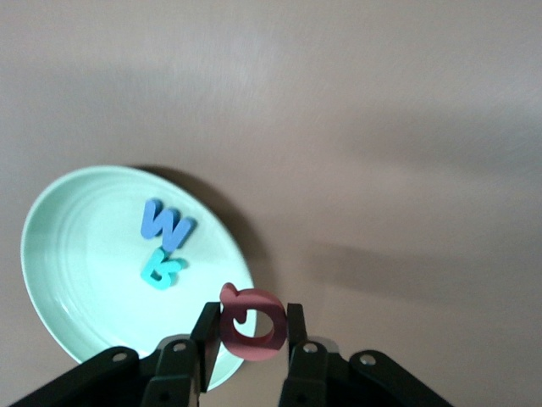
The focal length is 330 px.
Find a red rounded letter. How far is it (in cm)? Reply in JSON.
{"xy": [250, 348], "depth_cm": 15.2}
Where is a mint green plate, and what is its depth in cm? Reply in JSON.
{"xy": [68, 280], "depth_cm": 28.3}
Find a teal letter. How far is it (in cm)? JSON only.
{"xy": [161, 273], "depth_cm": 25.9}
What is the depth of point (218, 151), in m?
0.232
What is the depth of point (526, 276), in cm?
21.3
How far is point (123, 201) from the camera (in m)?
0.254
